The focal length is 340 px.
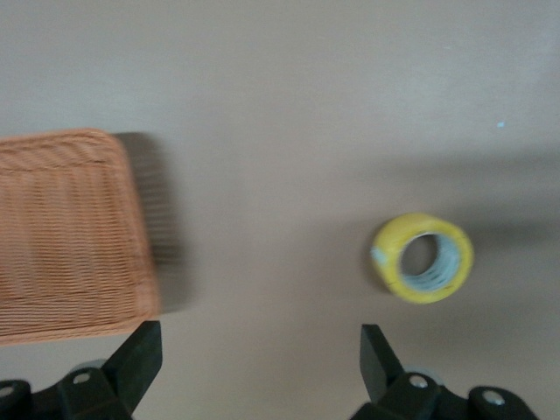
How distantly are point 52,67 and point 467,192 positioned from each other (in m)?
0.545

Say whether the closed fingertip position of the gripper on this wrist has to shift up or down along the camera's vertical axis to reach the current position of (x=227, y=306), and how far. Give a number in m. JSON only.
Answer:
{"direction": "down", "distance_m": 0.068}

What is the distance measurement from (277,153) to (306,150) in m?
0.037

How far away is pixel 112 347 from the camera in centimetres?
48.4

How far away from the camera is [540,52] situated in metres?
0.416

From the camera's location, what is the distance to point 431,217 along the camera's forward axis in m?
0.422

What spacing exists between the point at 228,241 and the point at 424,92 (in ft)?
1.032

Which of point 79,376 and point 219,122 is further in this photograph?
point 219,122

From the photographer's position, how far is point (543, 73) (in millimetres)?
421

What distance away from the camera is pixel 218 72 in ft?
1.344

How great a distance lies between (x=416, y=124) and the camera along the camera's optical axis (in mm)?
430

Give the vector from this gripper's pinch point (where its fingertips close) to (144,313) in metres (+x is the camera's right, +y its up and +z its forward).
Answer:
(-0.154, -0.057, 0.238)

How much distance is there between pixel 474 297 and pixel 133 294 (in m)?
0.475

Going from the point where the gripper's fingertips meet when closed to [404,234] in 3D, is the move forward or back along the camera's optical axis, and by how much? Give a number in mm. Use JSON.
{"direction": "forward", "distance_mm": 240}

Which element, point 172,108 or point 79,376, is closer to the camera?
point 79,376

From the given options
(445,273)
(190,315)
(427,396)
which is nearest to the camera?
(427,396)

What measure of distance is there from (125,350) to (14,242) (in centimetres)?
44.1

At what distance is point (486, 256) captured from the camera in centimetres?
47.1

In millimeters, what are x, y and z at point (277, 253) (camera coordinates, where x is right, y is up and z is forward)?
(-7, -54, 461)

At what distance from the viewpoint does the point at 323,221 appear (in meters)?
0.453

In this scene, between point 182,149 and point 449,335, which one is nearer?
point 182,149

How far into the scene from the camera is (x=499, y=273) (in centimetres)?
47.7

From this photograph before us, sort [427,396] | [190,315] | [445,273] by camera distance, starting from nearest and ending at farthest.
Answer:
[427,396]
[445,273]
[190,315]

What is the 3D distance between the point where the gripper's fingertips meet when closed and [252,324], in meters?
0.333

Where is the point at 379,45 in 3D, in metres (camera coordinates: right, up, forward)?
(0.117, 0.204, 0.408)

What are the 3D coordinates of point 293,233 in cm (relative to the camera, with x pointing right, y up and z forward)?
(1.4, -2.6, 45.6)

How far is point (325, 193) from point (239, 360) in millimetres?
273
